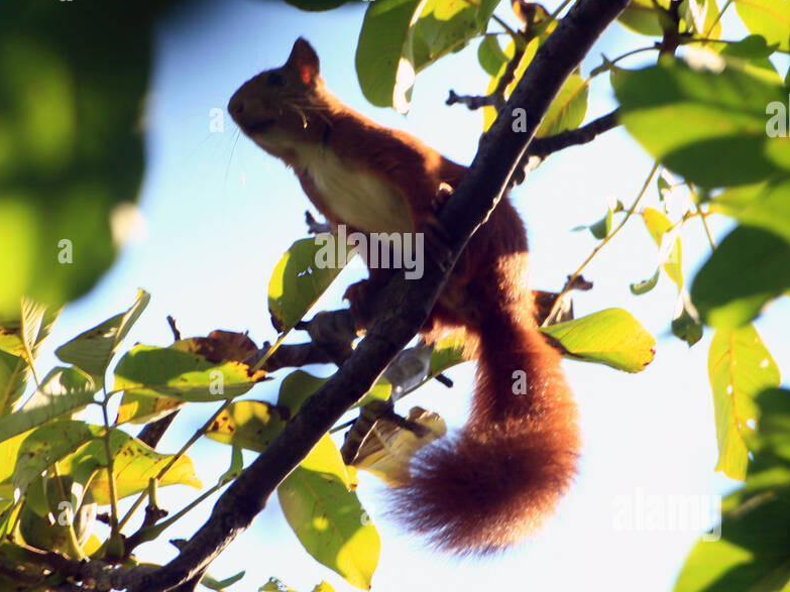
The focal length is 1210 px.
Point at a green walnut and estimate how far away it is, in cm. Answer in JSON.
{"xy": [58, 515], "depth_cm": 67.6}
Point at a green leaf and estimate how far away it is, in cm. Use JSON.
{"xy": [50, 118], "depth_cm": 31.7}
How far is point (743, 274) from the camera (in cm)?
37.5
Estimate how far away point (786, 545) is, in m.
0.396
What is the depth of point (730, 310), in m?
0.374
